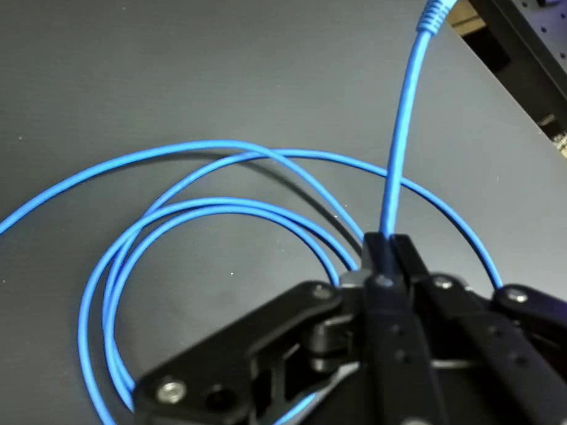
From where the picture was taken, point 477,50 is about 18.8 inches away.
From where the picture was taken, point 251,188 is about 14.3 inches away.
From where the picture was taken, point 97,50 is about 14.4 inches away.
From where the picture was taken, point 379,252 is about 5.9 inches away.
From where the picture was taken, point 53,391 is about 12.4 inches away.
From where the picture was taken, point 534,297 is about 4.6 inches away.
